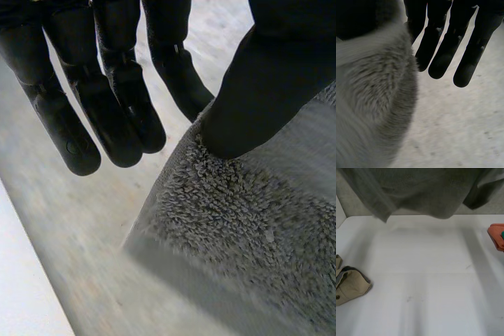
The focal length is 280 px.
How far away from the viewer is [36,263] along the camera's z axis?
654mm

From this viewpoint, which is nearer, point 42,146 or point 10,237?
point 10,237

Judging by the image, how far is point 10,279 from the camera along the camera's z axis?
21.98 inches

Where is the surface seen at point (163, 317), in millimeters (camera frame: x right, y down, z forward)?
(-9, 291, 529)

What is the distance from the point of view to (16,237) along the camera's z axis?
67.8cm

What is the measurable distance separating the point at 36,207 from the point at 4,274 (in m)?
0.218

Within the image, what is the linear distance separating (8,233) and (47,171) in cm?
19.9

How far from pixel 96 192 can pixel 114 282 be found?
0.224 metres

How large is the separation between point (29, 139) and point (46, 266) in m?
0.413

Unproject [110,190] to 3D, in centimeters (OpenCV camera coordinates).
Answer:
(-14.2, 5.7, 67.9)

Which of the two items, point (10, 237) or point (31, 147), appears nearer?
point (10, 237)

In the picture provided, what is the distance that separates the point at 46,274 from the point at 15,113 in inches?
22.70

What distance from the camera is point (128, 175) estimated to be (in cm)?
68.0

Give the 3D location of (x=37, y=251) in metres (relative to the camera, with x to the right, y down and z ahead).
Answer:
(-0.332, 0.214, 0.684)

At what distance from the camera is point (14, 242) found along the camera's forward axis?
652 millimetres

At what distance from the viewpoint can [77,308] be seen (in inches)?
23.36

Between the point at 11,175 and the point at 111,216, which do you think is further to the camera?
the point at 11,175

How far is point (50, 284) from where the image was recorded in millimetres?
639

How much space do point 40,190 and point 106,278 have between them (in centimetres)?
32.9

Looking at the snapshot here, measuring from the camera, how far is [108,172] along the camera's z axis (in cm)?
70.5

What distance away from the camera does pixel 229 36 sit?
796 mm
